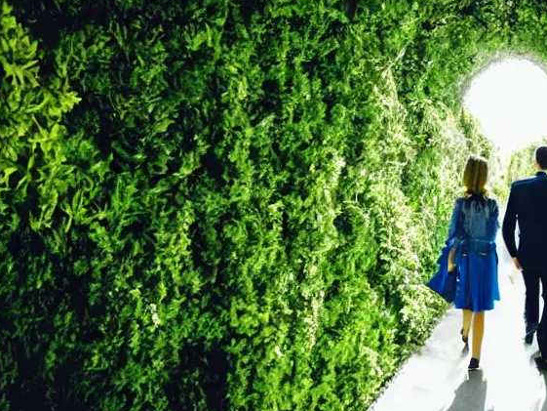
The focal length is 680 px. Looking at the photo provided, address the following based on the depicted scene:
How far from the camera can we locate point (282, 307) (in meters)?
4.26

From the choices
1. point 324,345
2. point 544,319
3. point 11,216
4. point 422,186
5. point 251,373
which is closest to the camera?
point 11,216

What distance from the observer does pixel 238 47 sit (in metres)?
3.59

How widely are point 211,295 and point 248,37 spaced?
141cm

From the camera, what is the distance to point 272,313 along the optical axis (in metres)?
4.16

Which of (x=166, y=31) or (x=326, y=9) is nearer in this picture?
(x=166, y=31)

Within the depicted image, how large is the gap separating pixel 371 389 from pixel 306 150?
2584mm

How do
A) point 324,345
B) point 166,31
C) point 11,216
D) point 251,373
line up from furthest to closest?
point 324,345 → point 251,373 → point 166,31 → point 11,216

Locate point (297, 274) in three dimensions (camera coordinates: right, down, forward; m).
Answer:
(0.16, 0.46, 4.49)

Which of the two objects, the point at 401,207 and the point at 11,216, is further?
the point at 401,207

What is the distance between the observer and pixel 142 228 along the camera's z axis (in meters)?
3.28

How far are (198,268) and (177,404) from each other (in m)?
0.75

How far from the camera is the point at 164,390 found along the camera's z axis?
3521 mm

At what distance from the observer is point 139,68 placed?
10.3 feet

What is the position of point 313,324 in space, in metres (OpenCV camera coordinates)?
(0.27, 0.81, 4.63)

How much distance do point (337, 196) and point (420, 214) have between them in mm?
3448

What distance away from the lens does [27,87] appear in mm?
2731

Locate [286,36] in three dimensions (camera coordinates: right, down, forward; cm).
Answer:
(7, -97, 391)

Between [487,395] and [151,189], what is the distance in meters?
4.04

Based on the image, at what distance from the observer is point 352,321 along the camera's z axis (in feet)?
17.8

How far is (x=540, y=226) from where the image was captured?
6588 mm

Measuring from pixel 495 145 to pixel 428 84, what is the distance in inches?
272
